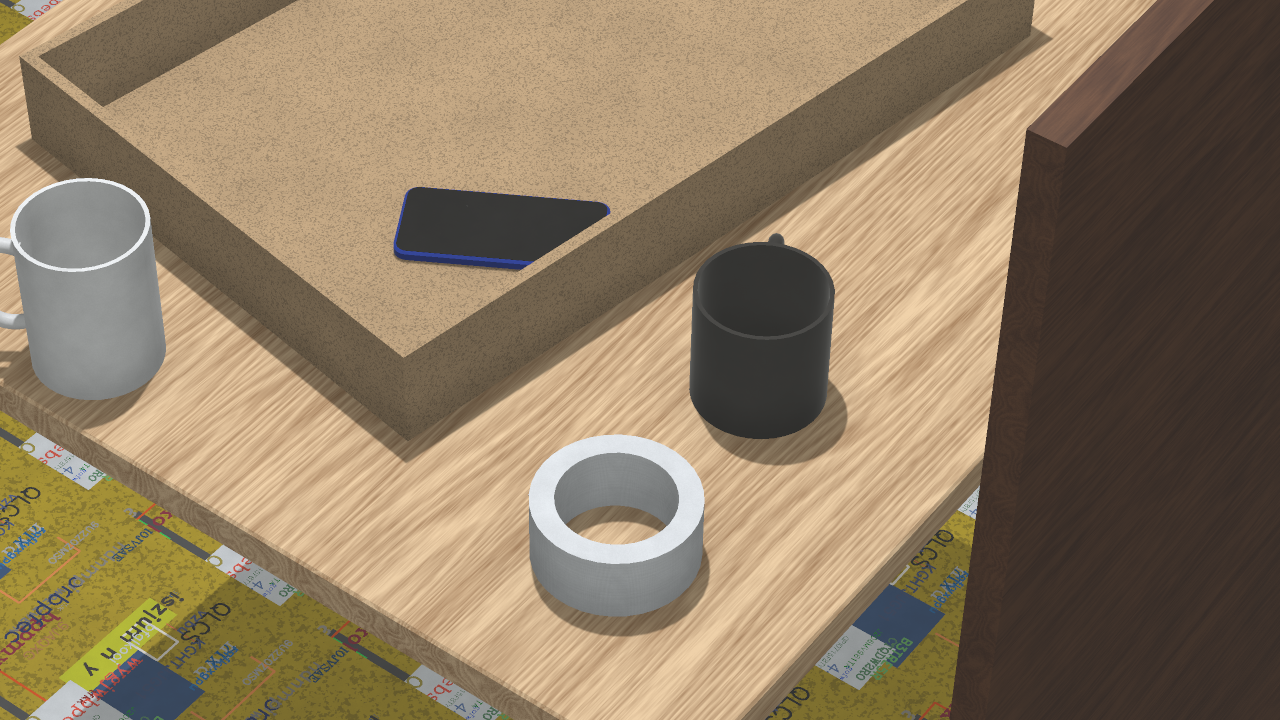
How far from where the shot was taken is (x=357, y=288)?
2161 mm

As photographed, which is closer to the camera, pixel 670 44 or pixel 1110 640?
pixel 1110 640

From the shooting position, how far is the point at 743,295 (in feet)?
6.891

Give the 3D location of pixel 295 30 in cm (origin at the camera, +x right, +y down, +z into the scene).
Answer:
(-25.0, -23.9, 235.2)

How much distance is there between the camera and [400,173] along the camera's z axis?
224.4 centimetres

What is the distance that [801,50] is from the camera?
2345 millimetres

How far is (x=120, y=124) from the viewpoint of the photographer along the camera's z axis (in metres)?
2.166

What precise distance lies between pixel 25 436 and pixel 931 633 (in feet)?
3.040

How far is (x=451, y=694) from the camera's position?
302.3 centimetres

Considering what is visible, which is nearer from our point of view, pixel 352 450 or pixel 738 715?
pixel 738 715

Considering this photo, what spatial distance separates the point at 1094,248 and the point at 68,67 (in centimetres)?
100.2

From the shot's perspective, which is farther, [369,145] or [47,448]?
[47,448]

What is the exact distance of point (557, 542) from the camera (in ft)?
6.372

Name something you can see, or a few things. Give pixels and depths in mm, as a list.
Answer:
- phone [487,226]: 2194 mm

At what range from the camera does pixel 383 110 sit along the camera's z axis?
229.1cm

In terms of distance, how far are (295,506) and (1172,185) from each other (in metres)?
0.716

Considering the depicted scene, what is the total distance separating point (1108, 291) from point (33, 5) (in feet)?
8.035

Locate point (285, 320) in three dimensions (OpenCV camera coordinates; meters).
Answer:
(-0.231, -0.026, 2.111)
